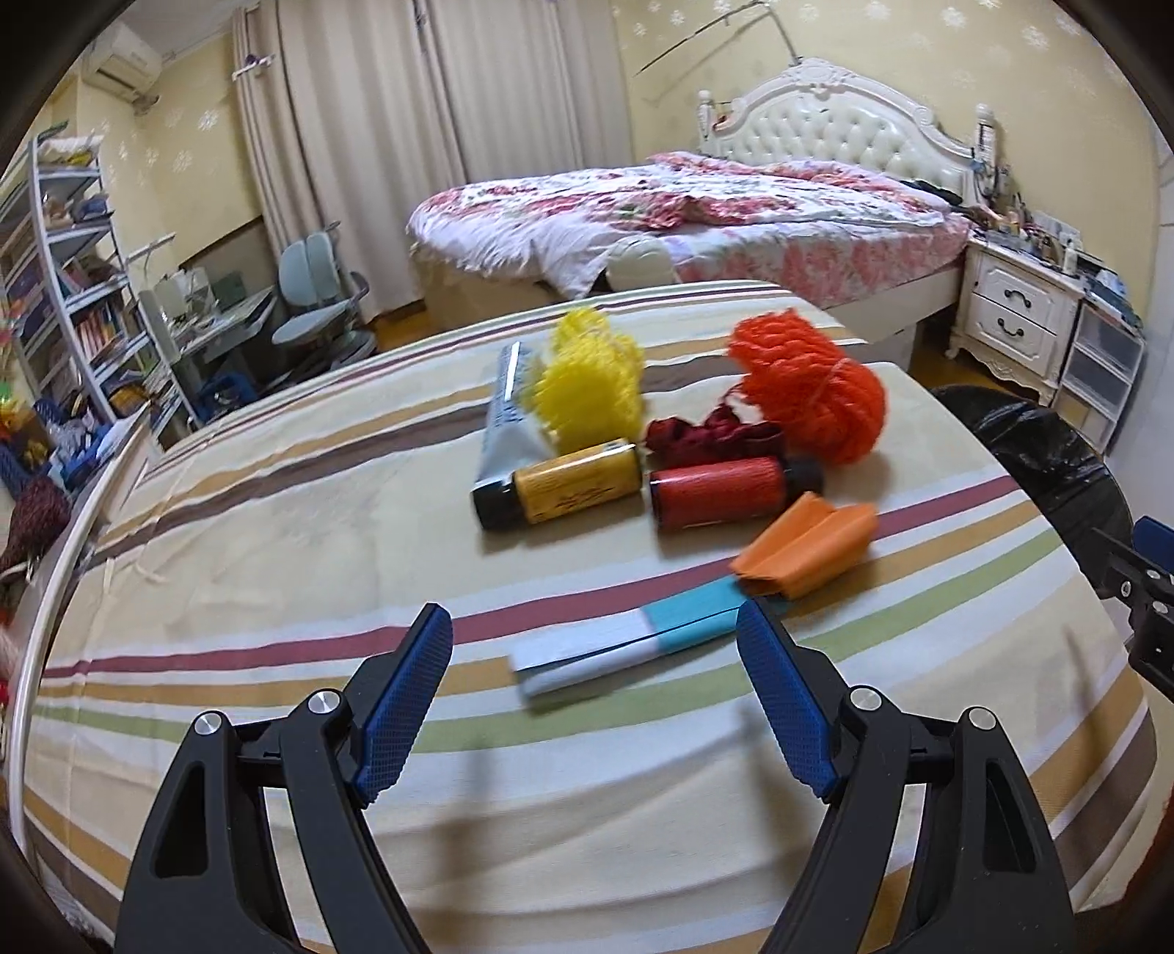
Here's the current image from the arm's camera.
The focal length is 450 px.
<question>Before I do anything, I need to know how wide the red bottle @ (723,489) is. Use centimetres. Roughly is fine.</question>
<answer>2 centimetres</answer>
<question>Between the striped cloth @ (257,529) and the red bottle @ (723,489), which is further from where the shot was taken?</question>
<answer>the striped cloth</answer>
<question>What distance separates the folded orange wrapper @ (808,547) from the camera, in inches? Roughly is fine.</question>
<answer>5 inches</answer>
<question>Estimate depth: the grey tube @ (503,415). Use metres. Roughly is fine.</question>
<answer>0.21 metres</answer>
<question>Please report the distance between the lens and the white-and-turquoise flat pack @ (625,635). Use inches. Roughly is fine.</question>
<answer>5 inches</answer>
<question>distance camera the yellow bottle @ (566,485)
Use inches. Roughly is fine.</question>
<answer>7 inches</answer>
